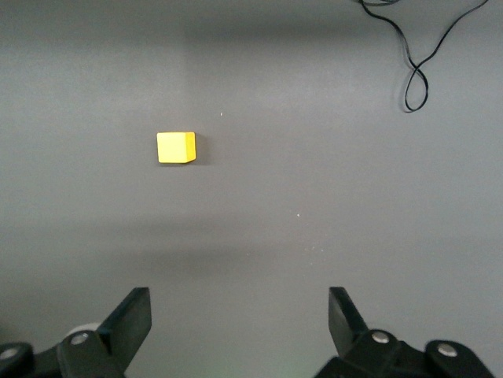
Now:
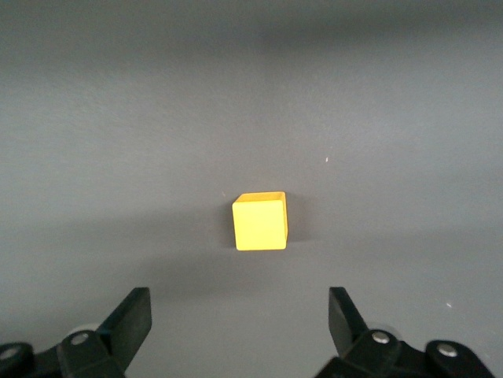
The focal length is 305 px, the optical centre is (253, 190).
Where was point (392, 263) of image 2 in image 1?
[260, 186]
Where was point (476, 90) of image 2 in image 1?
[316, 80]
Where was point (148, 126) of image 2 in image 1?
[112, 83]
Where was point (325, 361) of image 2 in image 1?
[216, 248]
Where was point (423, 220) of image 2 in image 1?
[281, 160]
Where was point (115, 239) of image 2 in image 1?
[87, 154]
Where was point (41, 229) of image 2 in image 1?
[39, 143]
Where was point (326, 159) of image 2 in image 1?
[221, 114]
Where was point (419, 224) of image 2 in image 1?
[278, 162]
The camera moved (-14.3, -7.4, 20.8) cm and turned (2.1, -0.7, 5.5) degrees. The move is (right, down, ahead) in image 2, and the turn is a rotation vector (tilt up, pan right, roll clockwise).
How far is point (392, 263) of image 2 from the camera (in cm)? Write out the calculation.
Same point in image 1: (260, 186)
Lens distortion: small
Without the rotation = (260, 186) rotated by (-2.1, 0.7, -5.5) degrees = (264, 196)
Parallax in x = 264 − 392 = -128 px
Pixels from centre = 264 − 253 = 11 px
Depth = (focal length × move right − pixels from centre × move ahead) / parallax = (305 × (-14.3) − 11 × 20.8) / (-128) = (-4361.5 − 228.8) / (-128) = -4590.3 / (-128) = 35.9 cm
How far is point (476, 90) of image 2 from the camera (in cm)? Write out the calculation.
Same point in image 1: (316, 80)
Lens distortion: small
Without the rotation = (316, 80) rotated by (-2.1, 0.7, -5.5) degrees = (309, 87)
Parallax in x = 309 − 476 = -167 px
Pixels from centre = 309 − 253 = 56 px
Depth = (focal length × move right − pixels from centre × move ahead) / parallax = (305 × (-14.3) − 56 × 20.8) / (-167) = (-4361.5 − 1164.8) / (-167) = -5526.3 / (-167) = 33.1 cm
